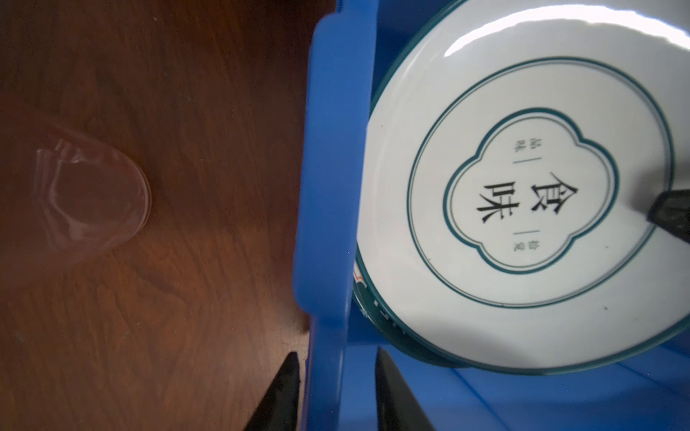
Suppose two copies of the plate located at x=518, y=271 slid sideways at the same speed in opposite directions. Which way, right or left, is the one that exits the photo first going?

Right.

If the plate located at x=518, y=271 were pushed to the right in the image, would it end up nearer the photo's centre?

No.

